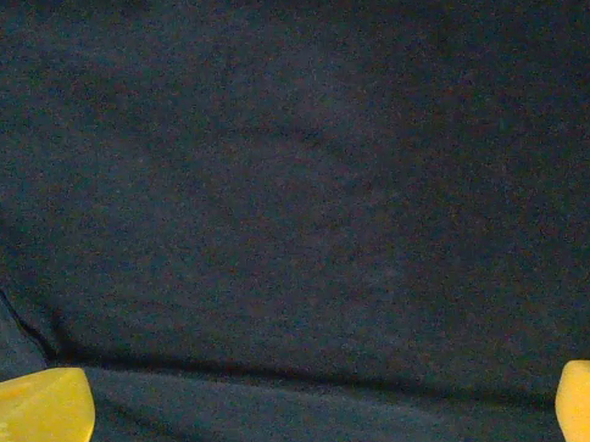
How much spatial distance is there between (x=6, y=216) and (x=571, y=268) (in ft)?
1.051

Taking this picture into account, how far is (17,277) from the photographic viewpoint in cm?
33.1

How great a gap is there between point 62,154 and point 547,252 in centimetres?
24.7

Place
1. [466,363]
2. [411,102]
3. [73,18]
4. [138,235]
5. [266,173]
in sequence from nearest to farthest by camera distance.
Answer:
[411,102] < [466,363] < [266,173] < [73,18] < [138,235]

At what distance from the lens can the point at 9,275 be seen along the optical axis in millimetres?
335

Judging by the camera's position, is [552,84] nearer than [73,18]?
Yes

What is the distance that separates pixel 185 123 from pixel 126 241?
0.087 metres

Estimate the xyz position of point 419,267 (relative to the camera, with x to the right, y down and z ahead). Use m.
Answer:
(0.049, 0.018, 0.185)

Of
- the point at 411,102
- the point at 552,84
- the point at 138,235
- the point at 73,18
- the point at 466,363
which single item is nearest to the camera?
the point at 552,84

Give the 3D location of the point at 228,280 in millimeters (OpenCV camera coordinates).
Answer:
(-33, 30, 240)

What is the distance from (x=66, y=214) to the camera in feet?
0.948

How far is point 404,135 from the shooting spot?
0.562 feet

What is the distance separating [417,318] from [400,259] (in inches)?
1.01

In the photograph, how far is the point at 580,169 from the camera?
0.145 m

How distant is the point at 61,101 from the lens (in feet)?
0.835

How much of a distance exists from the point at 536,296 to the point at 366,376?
0.278ft

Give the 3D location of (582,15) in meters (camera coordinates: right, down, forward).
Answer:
(0.084, -0.060, 0.132)

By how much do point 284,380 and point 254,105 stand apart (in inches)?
5.35

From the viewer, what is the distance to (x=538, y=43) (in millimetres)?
140

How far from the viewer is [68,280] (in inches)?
12.14

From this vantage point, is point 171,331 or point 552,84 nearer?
point 552,84

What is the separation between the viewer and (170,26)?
0.205 metres
